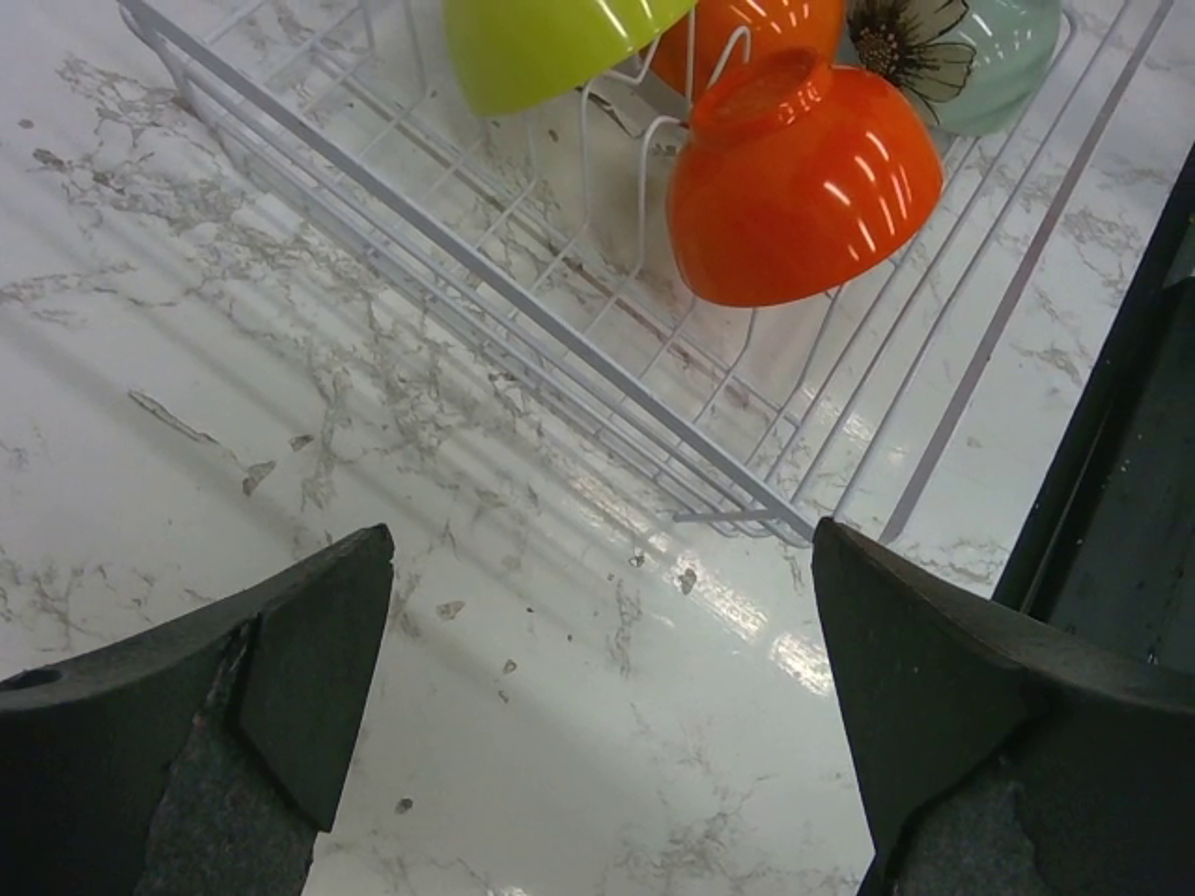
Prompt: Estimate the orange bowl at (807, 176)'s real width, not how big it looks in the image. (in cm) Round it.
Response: 10 cm

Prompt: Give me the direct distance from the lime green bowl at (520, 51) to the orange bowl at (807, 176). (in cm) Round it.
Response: 11 cm

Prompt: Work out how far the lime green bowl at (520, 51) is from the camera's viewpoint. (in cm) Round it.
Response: 26 cm

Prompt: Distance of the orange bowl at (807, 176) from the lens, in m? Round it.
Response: 0.25 m

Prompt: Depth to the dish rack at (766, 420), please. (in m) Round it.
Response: 0.35 m

